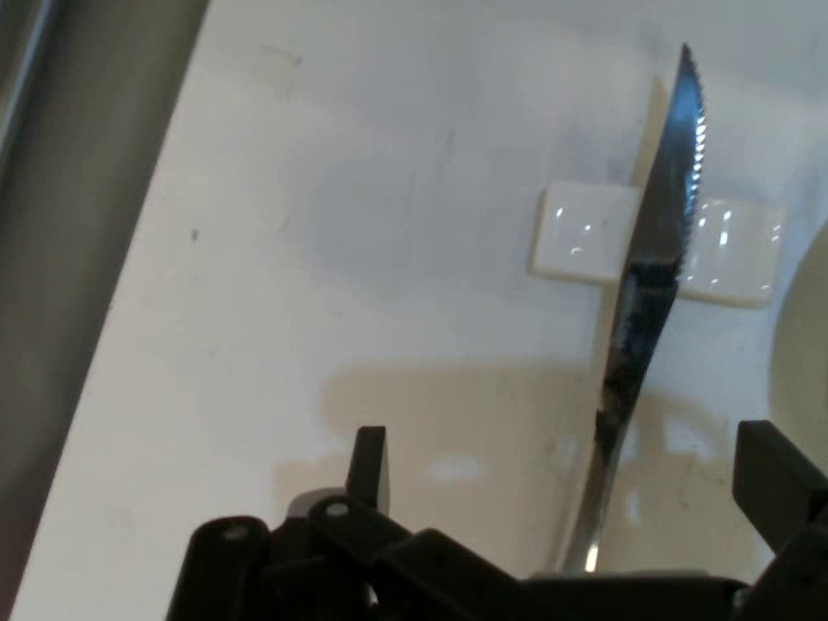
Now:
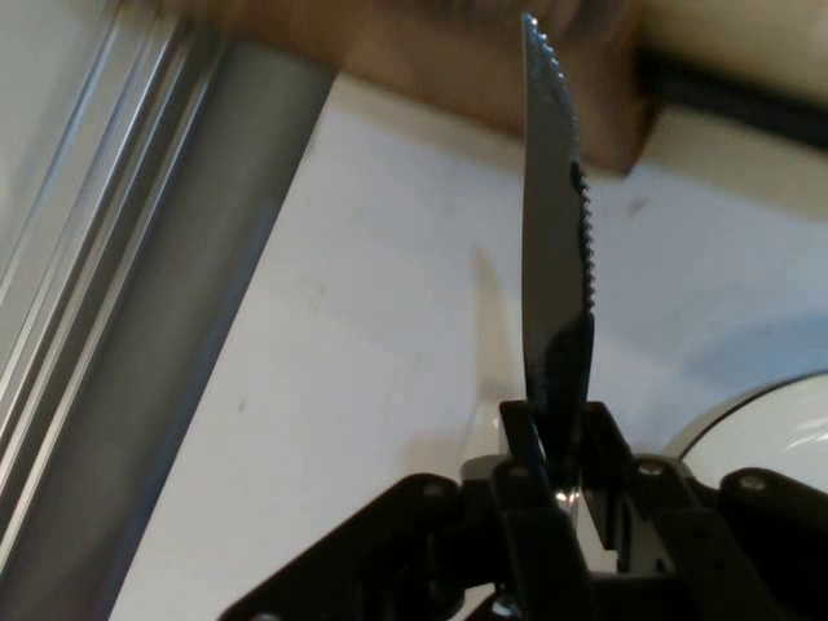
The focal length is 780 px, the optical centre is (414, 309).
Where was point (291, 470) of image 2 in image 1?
[274, 317]
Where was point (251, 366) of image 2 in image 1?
[203, 183]
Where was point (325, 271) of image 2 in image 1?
[298, 37]
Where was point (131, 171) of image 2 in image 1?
out of view
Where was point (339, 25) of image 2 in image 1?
out of view
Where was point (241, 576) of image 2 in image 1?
[215, 464]
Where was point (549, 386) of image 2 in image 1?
moved
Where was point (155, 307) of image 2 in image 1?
[60, 129]
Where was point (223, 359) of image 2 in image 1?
[161, 176]
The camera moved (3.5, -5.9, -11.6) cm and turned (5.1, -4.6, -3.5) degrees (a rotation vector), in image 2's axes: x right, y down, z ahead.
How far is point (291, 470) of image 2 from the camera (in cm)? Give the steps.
In image 1: (274, 317)
Lens distortion: small
With the camera's turn undone = (274, 317) rotated by (-5.1, 4.6, 3.5) degrees = (335, 380)
Parallax in y = 380 - 470 = -90 px
Pixels from centre = 380 - 309 = 71 px
Depth = (focal length * move down - pixels from centre * move ahead) / parallax = (780 * (-5.9) - 71 * (-11.6)) / (-90) = (-4602 - (-823.6)) / (-90) = -3778.4 / (-90) = 42.0 cm
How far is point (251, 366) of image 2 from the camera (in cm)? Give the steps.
In image 1: (203, 183)
Lens distortion: small
With the camera's turn undone = (203, 183) rotated by (-5.1, 4.6, 3.5) degrees = (277, 245)
Parallax in y = 245 - 366 = -121 px
Pixels from centre = 245 - 309 = -64 px
Depth = (focal length * move down - pixels from centre * move ahead) / parallax = (780 * (-5.9) - (-64) * (-11.6)) / (-121) = (-4602 - 742.4) / (-121) = -5344.4 / (-121) = 44.2 cm
